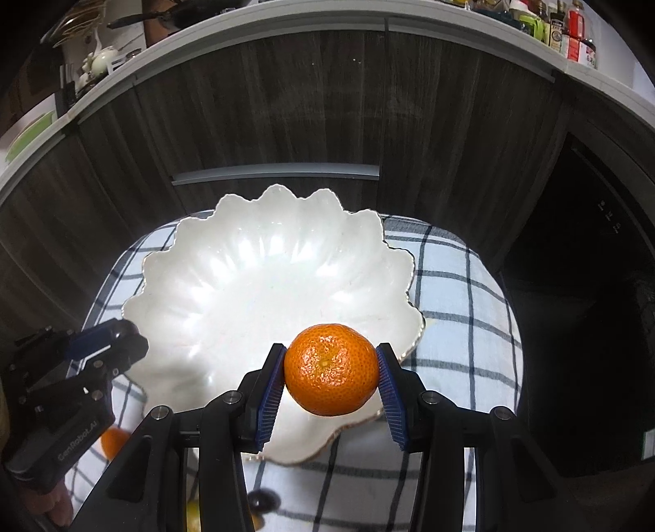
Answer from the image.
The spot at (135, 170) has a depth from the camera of 54.8 cm.
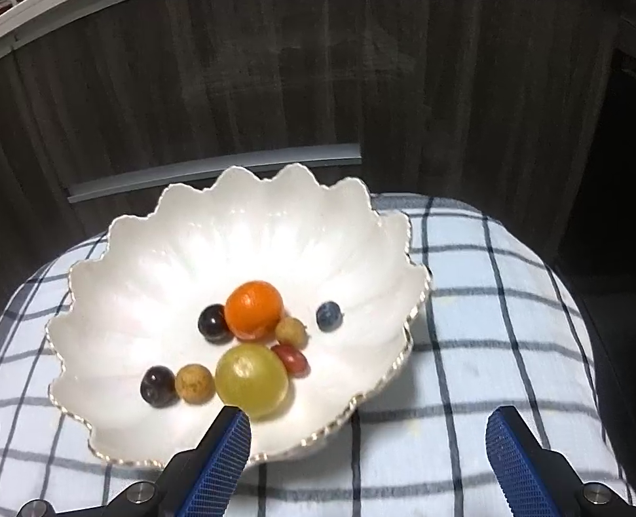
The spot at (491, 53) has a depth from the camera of 51.4 cm.
